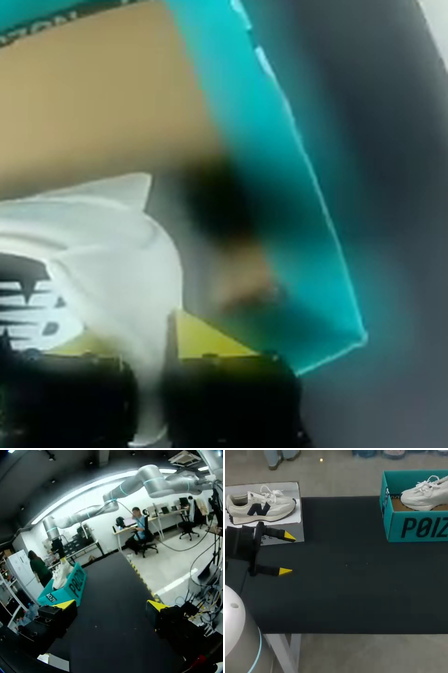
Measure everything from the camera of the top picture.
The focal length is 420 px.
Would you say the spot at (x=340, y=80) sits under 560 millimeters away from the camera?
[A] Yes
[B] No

[A]

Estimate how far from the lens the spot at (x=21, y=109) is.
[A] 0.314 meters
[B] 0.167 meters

[A]

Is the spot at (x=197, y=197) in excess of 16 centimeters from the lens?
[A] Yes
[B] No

[A]

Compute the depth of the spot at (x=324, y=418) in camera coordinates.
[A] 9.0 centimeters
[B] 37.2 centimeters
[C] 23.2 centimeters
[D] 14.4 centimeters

[B]

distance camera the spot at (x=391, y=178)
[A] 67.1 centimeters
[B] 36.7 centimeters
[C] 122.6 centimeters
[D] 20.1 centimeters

[B]

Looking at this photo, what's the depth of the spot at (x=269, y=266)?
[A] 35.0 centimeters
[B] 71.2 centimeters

[A]

